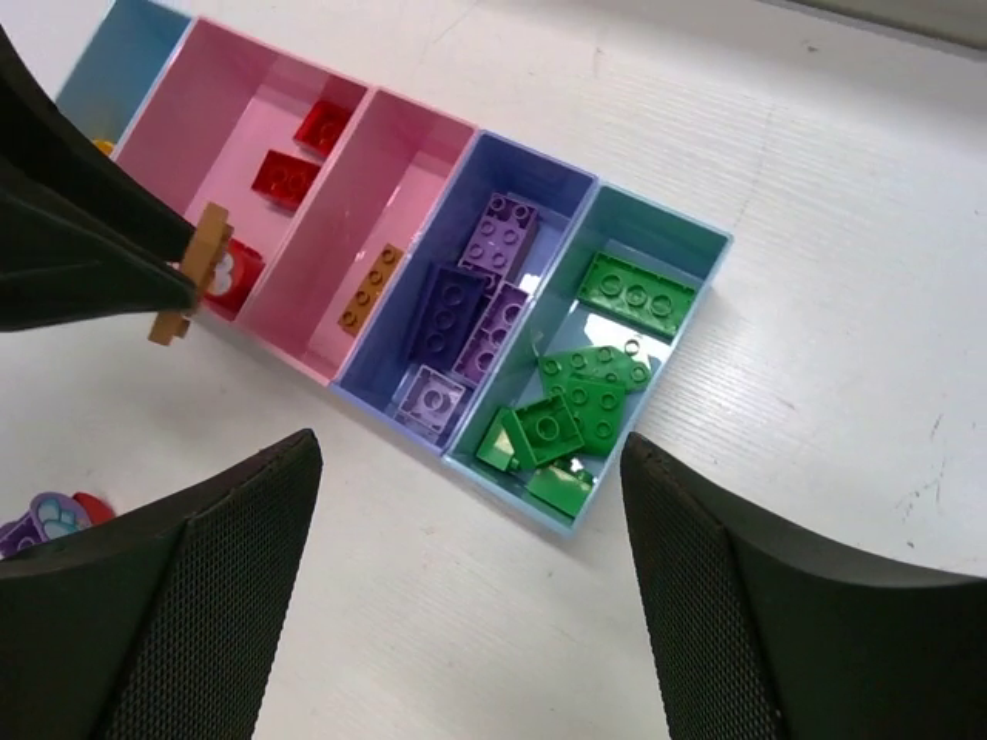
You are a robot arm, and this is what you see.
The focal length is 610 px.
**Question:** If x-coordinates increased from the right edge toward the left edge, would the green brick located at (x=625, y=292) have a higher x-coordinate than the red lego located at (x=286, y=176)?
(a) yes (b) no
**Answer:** b

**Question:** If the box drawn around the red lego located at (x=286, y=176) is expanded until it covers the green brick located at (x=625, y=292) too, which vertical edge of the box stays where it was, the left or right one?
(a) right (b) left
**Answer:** b

